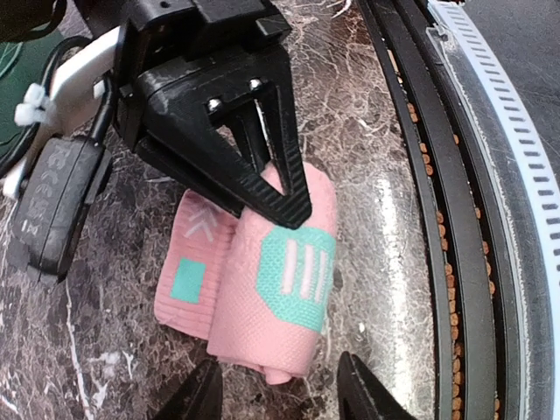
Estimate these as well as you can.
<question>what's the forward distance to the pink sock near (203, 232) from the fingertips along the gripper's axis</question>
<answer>3 inches.</answer>
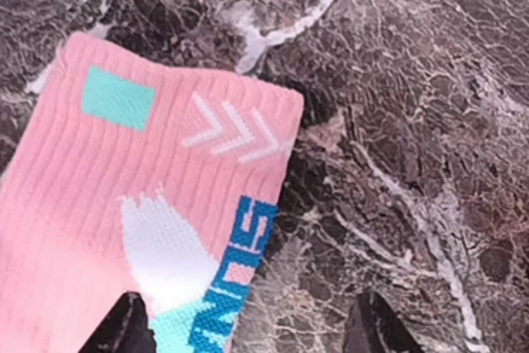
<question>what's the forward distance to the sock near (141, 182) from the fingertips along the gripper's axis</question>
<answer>2 inches.</answer>
